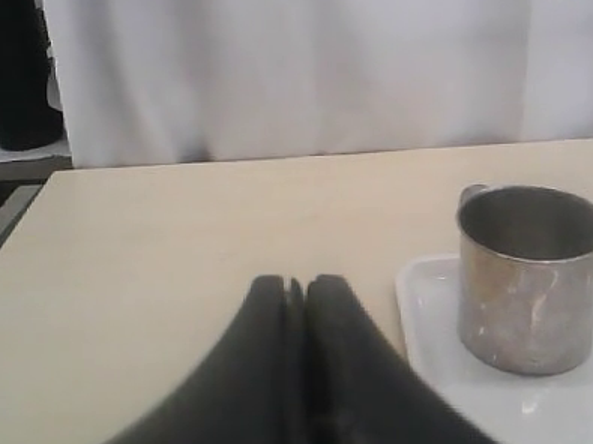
- the spot at pixel (542, 348) camera depth: 42.6 cm
- range the spot at pixel (511, 63) to the spot at pixel (161, 387): 44.1 cm
- the spot at pixel (156, 53) distance from viewpoint: 68.7 cm
- est. distance the spot at pixel (403, 111) to the spot at pixel (156, 53): 24.3 cm
- Euclidean the spot at pixel (542, 348)–the spot at pixel (180, 243): 30.4 cm
- the spot at pixel (403, 111) depth value: 71.7 cm
- the spot at pixel (161, 387) observed depth: 45.9 cm
